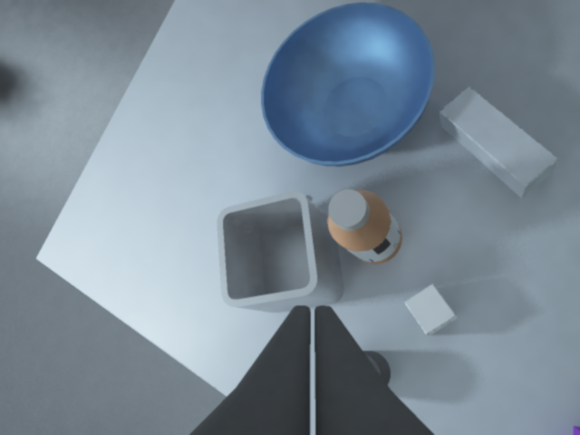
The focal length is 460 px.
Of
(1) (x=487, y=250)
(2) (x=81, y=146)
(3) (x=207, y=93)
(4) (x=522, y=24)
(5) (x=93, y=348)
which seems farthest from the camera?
(2) (x=81, y=146)

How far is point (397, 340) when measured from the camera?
1.390 ft

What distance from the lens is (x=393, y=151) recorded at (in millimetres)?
471

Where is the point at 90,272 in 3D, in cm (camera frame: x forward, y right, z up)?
(57.8, -25.3, -6.9)

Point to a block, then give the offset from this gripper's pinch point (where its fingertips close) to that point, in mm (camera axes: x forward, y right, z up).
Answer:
(430, 310), offset (277, 113, -54)

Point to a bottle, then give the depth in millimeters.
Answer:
(364, 226), 361 millimeters

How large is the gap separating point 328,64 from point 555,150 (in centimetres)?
24.5

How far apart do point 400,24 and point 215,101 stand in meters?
0.240

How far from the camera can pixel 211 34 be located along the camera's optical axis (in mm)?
603

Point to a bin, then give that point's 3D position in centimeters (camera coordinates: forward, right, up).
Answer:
[277,255], at (48.6, -1.3, -4.0)

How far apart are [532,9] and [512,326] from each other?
1.019ft

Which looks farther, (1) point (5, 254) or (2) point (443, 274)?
(1) point (5, 254)

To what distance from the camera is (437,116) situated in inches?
18.23

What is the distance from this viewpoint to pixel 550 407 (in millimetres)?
368

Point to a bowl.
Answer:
(348, 84)

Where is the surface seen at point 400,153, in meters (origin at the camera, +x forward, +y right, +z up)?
(0.468, 0.113, 0.065)

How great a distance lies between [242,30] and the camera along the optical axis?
586mm

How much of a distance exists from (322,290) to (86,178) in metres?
0.397

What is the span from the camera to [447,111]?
42.3cm

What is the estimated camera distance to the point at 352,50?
50.0 cm

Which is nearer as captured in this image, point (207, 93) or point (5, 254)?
point (207, 93)
